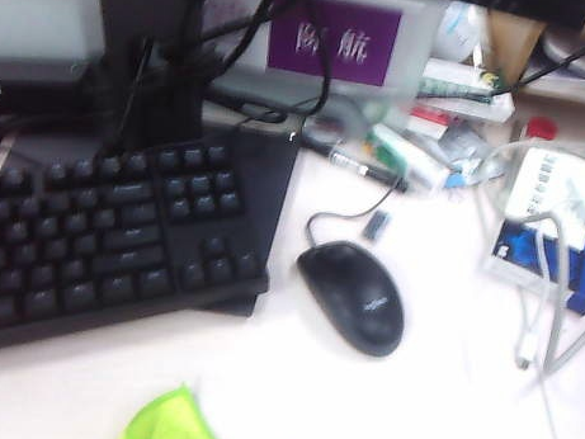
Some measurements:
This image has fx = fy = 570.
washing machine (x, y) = Not found
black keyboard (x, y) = [84, 236]
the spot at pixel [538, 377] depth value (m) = 0.439
